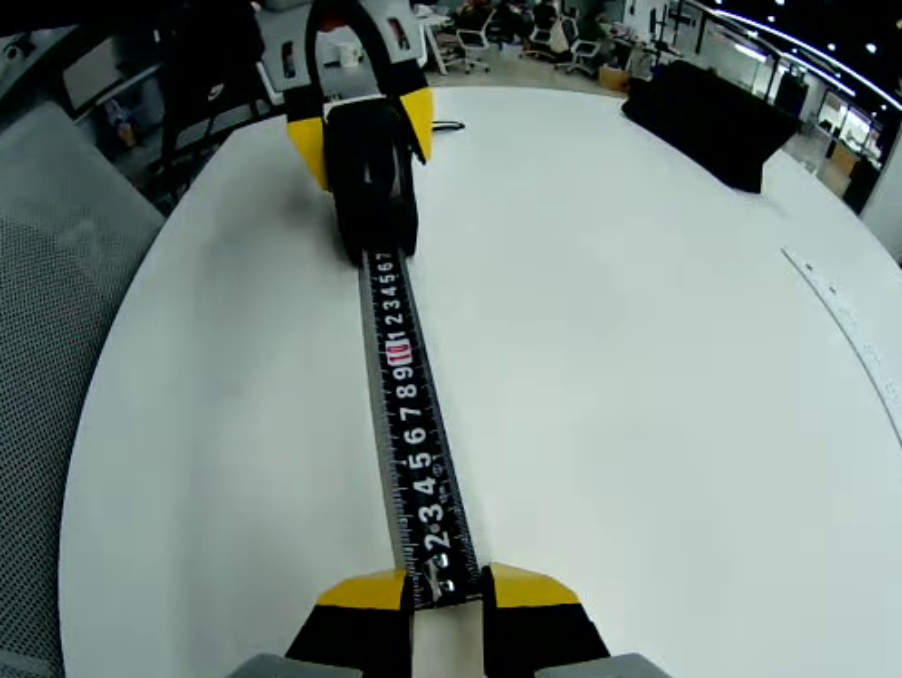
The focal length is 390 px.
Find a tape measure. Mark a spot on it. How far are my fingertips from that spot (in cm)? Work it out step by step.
Where the fingertips would meet: pixel (448, 565), depth ≈ 12.5 cm
Tape measure: pixel (419, 486), depth ≈ 13.6 cm
Ahead = object depth - fingertip depth = 13.6 - 12.5 = 1.1 cm
Right of the fingertips ≈ -1.1 cm
Down from the fingertips ≈ -2.7 cm
Total distance = √(ahead² + right² + down²) = √(1.1² + (-1.1)² + (-2.7)²) = 3.1 cm
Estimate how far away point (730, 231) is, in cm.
24.4
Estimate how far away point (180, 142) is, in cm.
73.3
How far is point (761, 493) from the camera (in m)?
0.13
